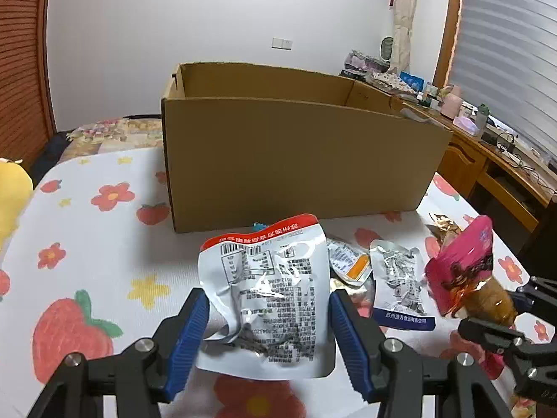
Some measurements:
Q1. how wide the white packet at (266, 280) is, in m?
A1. Probably around 0.054 meters.

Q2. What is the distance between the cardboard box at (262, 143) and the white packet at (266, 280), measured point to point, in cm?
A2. About 11.3 centimeters, straight-line.

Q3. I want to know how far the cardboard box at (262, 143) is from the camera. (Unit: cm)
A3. Roughly 18.6 centimeters.

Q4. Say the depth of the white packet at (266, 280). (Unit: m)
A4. Around 0.112 meters.

